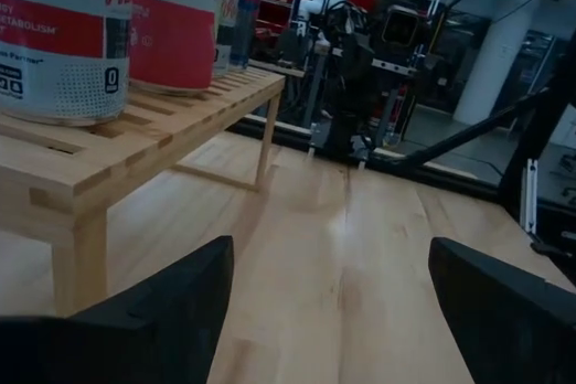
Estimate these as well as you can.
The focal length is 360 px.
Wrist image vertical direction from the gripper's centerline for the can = Up.
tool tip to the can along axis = 0.054 m.
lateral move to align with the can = Left: 0.109 m.
